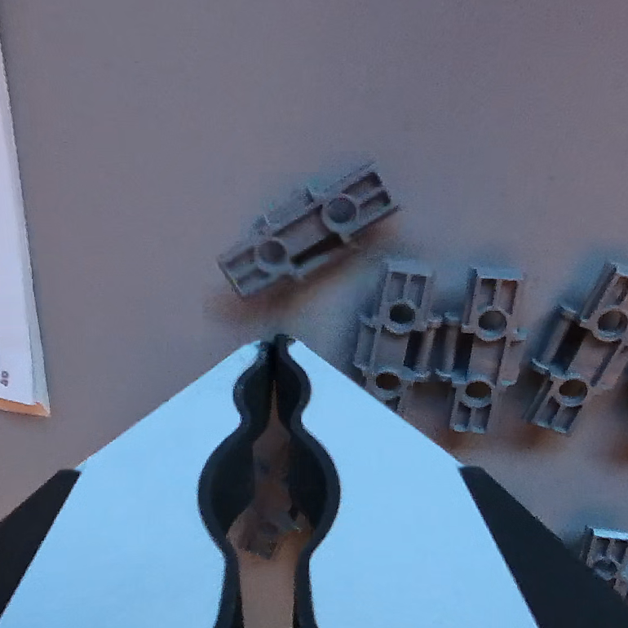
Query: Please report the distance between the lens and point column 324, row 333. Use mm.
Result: 152 mm
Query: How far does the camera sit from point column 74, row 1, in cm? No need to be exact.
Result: 13 cm
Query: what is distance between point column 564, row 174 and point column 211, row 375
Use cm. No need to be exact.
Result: 8 cm
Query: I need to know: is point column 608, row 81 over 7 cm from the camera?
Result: yes
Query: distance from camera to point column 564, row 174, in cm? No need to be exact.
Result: 14 cm
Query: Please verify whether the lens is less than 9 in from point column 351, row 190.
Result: yes
